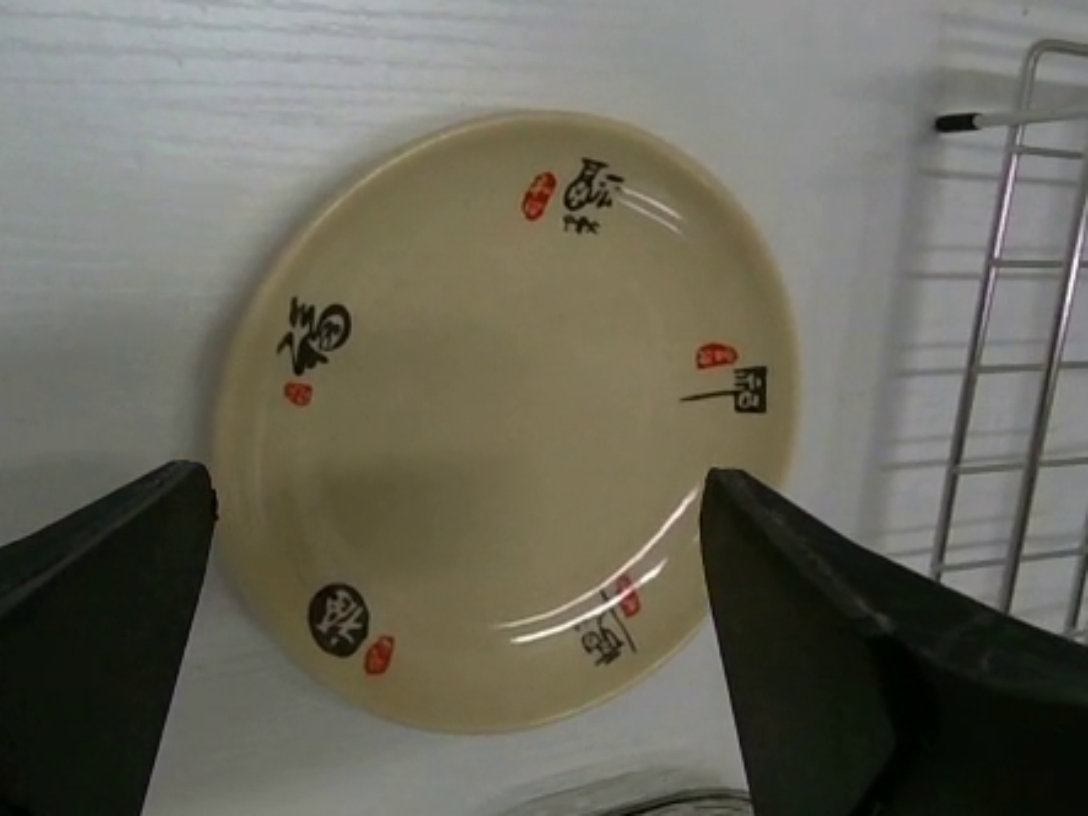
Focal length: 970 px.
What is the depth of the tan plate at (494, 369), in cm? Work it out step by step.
Physical size ≈ 14.8 cm
Edges: (344, 695), (657, 138)
Size in the image = sqrt((657 - 344)^2 + (695 - 138)^2) = 639 px
Distance from the camera = focal length * physical size / size in the image = 970 * 14.8 / 639 = 22.5 cm
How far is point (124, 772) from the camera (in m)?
0.116
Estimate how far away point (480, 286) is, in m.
0.229
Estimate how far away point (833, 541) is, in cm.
10.8
